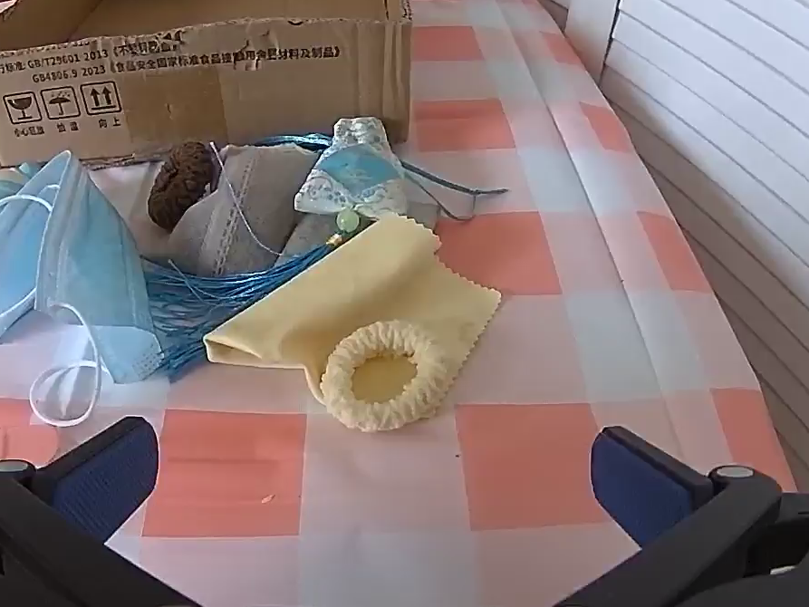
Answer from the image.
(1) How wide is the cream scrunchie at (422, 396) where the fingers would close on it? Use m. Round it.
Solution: Probably around 0.05 meters.
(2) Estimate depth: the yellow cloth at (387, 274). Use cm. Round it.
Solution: Roughly 27 centimeters.
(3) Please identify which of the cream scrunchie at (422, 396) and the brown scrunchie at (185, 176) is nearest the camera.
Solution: That would be the cream scrunchie.
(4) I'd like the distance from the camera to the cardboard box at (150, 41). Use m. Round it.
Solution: About 0.31 meters from the camera.
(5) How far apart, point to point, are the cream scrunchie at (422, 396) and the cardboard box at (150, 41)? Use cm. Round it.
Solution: Somewhere around 22 centimeters.
